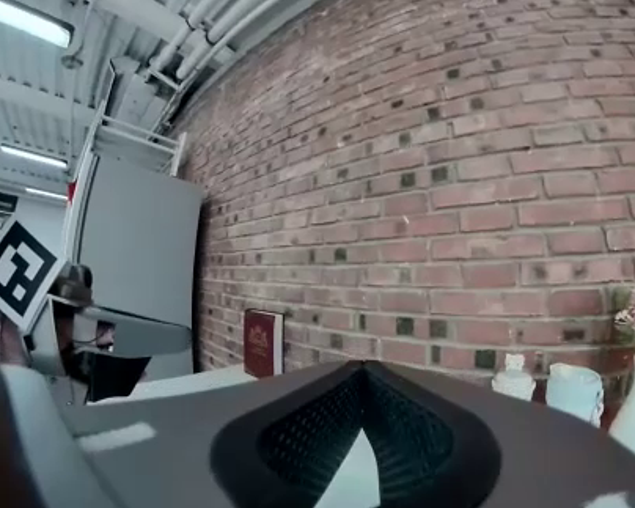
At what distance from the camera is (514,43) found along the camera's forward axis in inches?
13.40

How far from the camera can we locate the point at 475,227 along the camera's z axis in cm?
41.3

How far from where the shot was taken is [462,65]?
435 mm

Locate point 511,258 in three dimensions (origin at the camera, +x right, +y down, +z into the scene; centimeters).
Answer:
(37.0, 1.2, 36.2)

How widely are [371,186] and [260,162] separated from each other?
0.55 m

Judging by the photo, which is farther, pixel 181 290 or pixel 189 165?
pixel 189 165

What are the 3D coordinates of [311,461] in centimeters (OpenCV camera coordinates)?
(-0.5, 7.8, 7.5)

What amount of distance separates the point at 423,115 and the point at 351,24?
0.63m

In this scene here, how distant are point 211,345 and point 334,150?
38.91 inches

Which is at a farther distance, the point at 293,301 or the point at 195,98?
the point at 195,98

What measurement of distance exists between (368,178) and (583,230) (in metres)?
0.51

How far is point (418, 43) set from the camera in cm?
52.1

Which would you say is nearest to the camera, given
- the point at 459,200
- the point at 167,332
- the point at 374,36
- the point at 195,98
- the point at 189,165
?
the point at 459,200

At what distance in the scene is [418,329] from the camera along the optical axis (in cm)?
47.5

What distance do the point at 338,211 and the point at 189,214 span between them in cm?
77.9

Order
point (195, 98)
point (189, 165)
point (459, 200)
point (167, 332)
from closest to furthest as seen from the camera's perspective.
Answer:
point (459, 200) → point (167, 332) → point (189, 165) → point (195, 98)

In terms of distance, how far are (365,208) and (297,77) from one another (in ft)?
2.33

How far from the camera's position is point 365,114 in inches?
24.45

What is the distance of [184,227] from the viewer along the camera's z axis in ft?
3.44

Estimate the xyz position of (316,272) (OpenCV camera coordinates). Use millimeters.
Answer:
(-3, 54, 679)

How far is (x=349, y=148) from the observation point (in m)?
0.65

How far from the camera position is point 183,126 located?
6.141 ft
